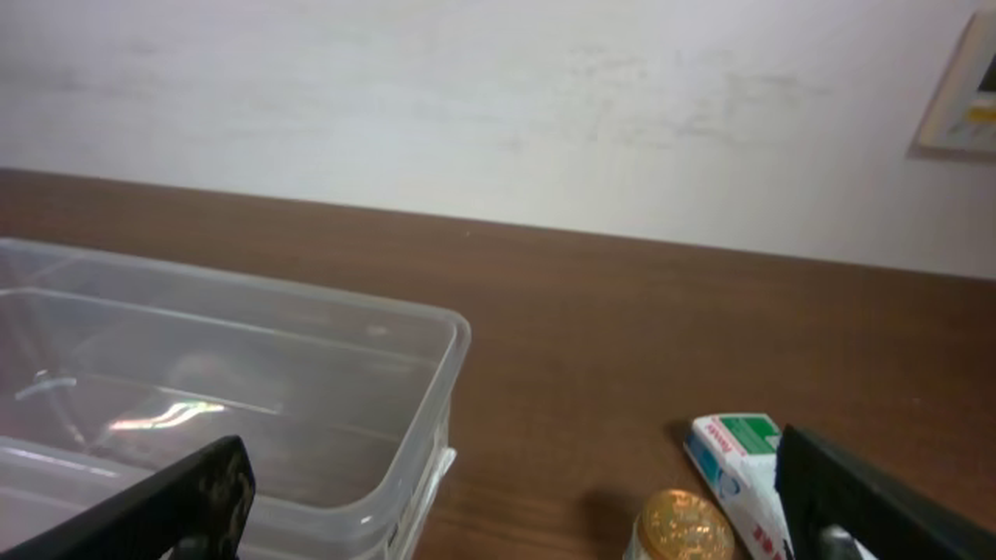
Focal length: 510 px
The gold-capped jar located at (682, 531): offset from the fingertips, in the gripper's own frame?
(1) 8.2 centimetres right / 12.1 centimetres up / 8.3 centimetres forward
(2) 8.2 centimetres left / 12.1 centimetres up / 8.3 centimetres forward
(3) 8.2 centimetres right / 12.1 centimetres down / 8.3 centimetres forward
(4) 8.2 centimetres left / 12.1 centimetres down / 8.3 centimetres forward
3
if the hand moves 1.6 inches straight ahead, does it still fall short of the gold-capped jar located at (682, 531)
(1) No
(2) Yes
2
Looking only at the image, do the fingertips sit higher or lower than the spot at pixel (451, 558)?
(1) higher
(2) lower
1
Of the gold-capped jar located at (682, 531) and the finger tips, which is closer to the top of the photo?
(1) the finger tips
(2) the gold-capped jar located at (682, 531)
1
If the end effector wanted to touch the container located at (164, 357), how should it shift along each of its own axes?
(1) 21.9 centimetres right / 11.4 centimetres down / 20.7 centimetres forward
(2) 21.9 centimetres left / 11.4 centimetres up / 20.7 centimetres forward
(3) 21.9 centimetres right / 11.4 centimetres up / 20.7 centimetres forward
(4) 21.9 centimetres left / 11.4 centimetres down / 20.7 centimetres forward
4
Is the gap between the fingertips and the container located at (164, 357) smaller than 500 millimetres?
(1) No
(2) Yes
2
